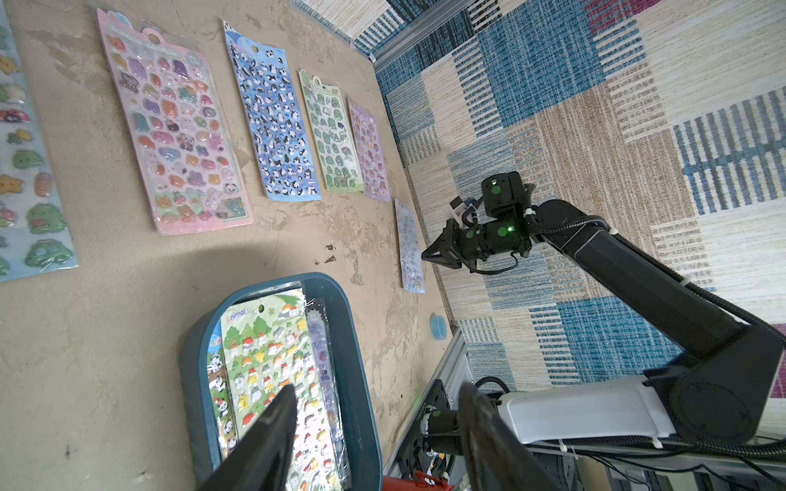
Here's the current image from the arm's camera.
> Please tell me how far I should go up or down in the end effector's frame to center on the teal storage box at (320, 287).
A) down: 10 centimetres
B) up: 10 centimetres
A) down: 10 centimetres
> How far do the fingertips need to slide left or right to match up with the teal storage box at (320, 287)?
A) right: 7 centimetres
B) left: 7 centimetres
B) left: 7 centimetres
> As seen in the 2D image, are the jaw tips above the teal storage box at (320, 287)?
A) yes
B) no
B) no
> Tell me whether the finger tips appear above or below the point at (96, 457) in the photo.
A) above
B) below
A) above
